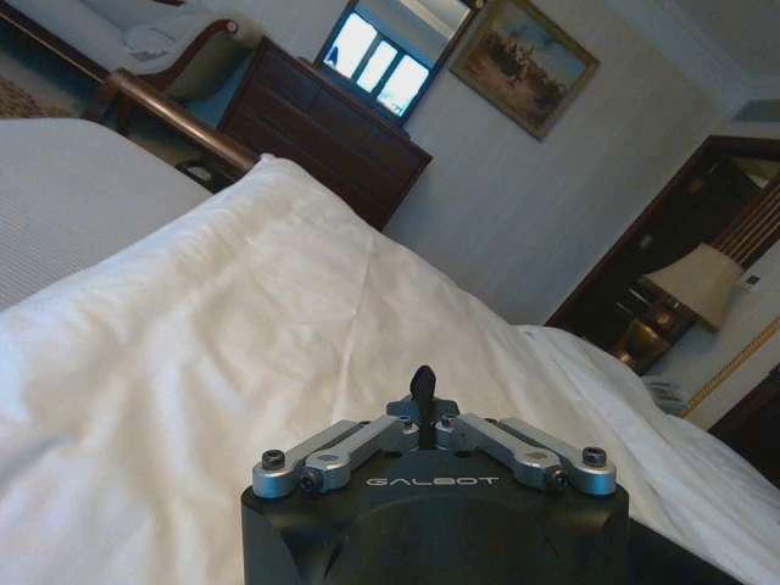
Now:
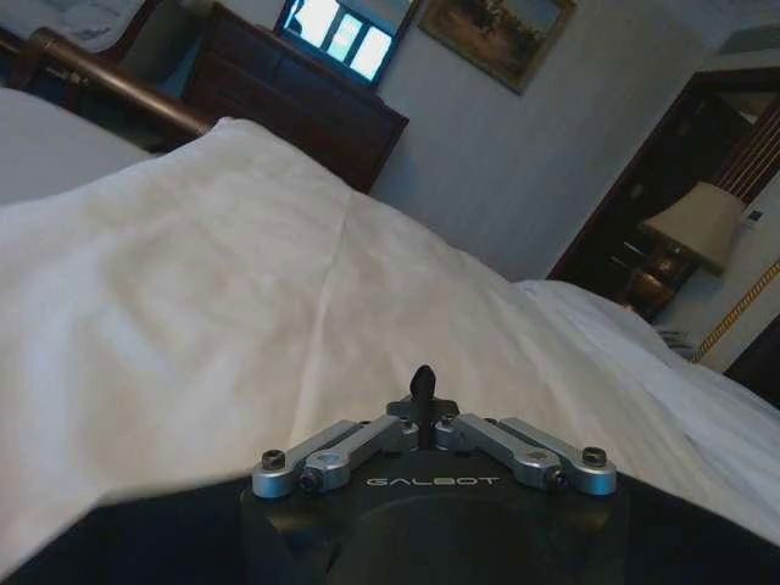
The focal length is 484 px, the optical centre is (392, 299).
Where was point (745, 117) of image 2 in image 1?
[754, 181]
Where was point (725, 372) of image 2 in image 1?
[710, 428]
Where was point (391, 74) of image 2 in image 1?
[420, 112]
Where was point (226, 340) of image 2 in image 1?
[277, 383]
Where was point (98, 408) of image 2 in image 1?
[200, 431]
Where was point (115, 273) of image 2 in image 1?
[200, 324]
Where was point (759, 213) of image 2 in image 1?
[757, 278]
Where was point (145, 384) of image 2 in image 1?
[227, 415]
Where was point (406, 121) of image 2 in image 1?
[430, 158]
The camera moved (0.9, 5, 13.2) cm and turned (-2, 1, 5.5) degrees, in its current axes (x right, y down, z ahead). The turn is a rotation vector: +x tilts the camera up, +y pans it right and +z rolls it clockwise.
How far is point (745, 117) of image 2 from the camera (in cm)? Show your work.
In image 1: (754, 181)
Lens distortion: small
With the camera's turn undone = (754, 181) rotated by (2, -1, -5.5) degrees = (731, 131)
Shift in x = 731 − 745 = -14 px
Pixels from centre = 731 − 392 = 339 px
Depth = (focal length × move right − pixels from centre × move ahead) / shift = (484 × 0.9 − 339 × 13.2) / (-14) = (435.6 − 4474.8) / (-14) = -4039.2 / (-14) = 288.5 cm
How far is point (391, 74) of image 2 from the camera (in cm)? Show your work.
In image 1: (420, 112)
Lens distortion: small
With the camera's turn undone = (420, 112) rotated by (2, -1, -5.5) degrees = (393, 91)
Shift in y = 91 − 74 = 17 px
Pixels from centre = 91 − 299 = -208 px
Depth = (focal length × move down − pixels from centre × move ahead) / shift = (484 × 5 − (-208) × 13.2) / 17 = (2420 − (-2745.6)) / 17 = 5165.6 / 17 = 303.9 cm
